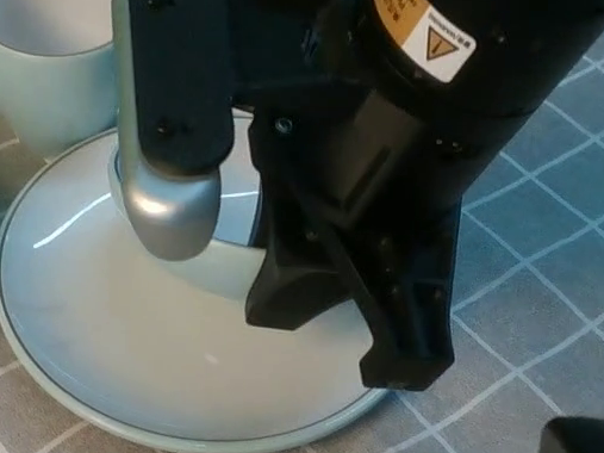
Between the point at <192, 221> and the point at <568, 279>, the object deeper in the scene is the point at <568, 279>.
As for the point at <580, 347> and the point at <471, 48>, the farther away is the point at <580, 347>.
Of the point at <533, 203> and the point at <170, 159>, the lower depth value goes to the point at <170, 159>.
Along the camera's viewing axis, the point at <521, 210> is 0.529 m out.
